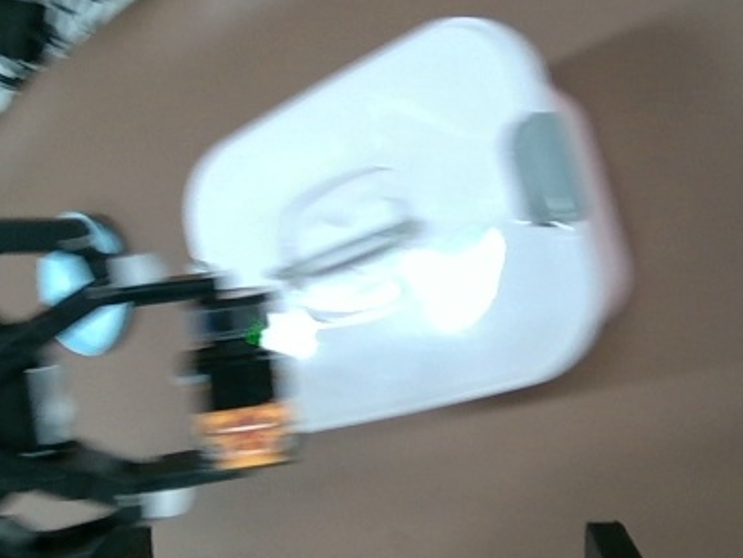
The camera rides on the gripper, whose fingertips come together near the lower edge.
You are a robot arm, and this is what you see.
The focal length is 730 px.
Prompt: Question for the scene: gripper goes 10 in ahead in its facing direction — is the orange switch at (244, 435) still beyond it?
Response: No

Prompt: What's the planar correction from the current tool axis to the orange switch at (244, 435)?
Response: 0.059 m left, 0.023 m down

